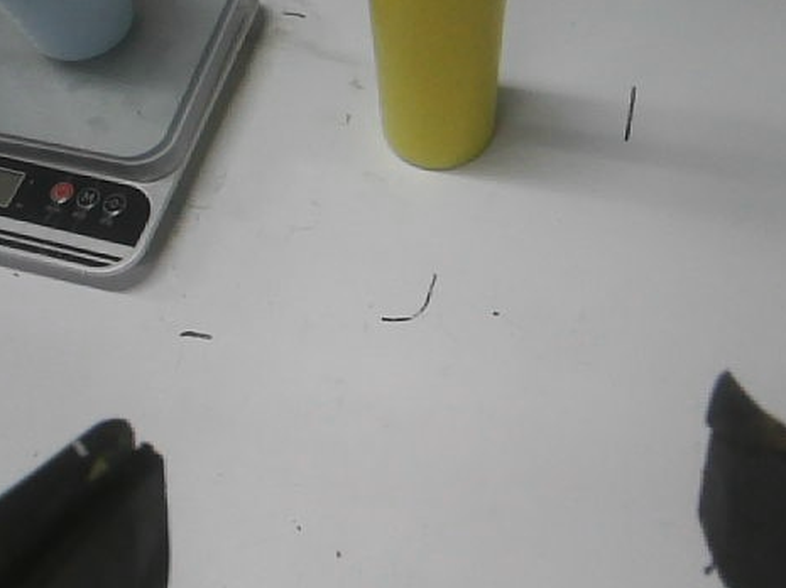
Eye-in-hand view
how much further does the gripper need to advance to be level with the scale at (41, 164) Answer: approx. 32.1 centimeters
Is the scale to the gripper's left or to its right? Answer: left
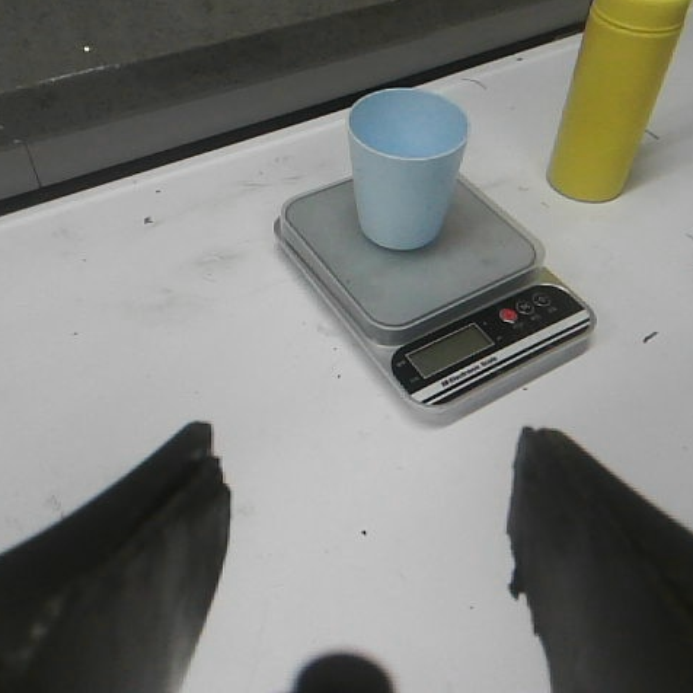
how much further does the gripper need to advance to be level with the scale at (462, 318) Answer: approx. 33.0 centimeters
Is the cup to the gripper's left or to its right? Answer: right
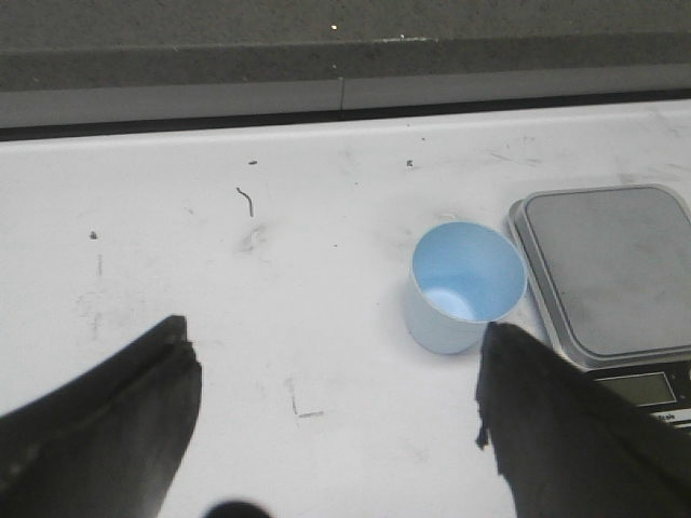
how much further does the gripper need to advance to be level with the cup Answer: approx. 26.5 centimeters
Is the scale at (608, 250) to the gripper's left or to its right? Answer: right
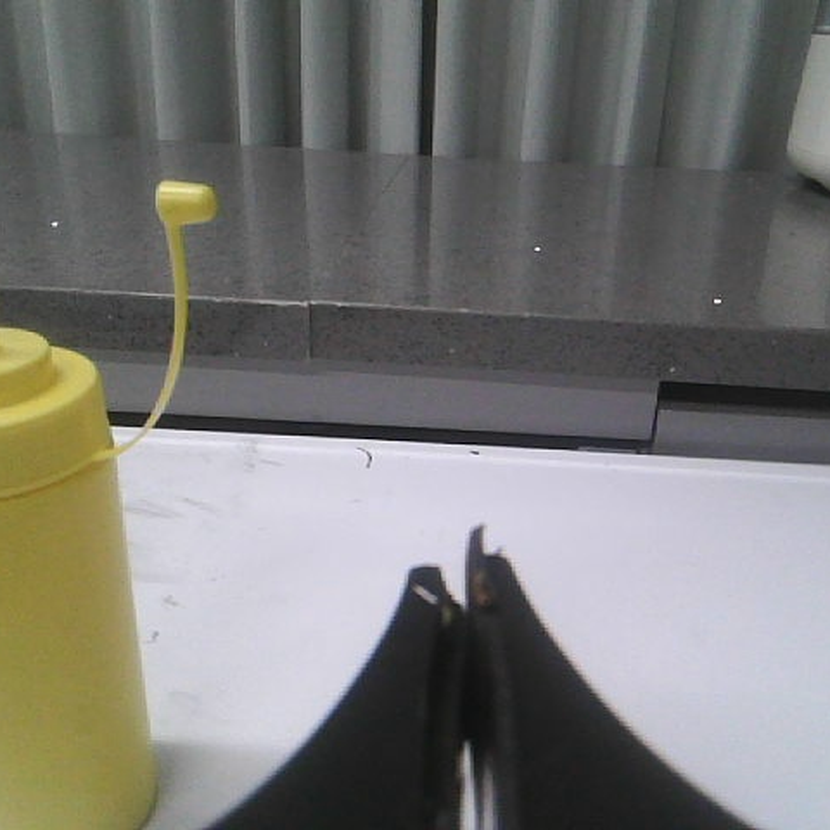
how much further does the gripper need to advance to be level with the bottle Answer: approx. 10.0 centimeters
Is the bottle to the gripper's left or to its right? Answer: left
